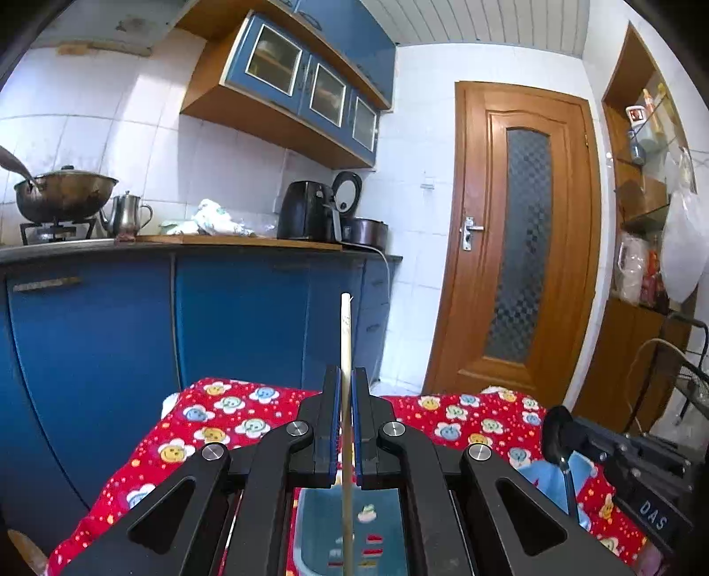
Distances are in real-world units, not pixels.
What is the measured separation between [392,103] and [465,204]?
2.687 ft

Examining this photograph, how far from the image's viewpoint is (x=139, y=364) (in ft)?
1.415

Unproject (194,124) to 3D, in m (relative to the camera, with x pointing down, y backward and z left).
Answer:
(-0.723, -0.798, 0.619)

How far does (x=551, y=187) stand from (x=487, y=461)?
1545 mm

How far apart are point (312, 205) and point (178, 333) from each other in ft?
2.596

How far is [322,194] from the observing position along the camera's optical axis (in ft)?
3.669

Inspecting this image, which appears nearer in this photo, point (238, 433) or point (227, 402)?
point (238, 433)

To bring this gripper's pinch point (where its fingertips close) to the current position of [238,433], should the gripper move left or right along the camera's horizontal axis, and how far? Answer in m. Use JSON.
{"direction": "left", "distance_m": 0.125}

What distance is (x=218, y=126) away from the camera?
89.2cm

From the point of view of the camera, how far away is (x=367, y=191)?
1557 mm

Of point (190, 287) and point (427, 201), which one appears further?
point (427, 201)

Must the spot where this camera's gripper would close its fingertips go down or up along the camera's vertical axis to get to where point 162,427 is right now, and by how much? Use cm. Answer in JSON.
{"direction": "down", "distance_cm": 10.7}

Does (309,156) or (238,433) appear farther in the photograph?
(309,156)

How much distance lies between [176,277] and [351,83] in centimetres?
132.1

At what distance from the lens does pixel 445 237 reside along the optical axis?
4.511 feet

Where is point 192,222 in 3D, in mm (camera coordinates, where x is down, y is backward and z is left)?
(-208, -598, 397)

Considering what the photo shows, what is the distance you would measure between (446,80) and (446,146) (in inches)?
19.98

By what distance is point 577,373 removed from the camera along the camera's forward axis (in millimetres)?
1040

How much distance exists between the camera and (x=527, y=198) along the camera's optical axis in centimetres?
111.3

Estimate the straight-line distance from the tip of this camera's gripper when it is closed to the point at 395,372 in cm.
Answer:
155.7

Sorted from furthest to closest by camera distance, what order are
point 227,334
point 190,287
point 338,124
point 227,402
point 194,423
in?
point 338,124 > point 227,334 > point 190,287 > point 227,402 > point 194,423

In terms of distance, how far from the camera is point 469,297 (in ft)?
4.362

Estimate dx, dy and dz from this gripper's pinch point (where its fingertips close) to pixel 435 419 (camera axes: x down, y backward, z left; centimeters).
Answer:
(12.5, -20.9, -12.0)

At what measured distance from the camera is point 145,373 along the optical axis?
0.445 m

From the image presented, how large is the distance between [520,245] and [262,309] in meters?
1.232

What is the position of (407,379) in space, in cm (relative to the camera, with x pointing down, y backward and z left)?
(45.1, -157.6, -35.6)

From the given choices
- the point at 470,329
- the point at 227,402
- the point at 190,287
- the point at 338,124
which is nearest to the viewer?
the point at 227,402
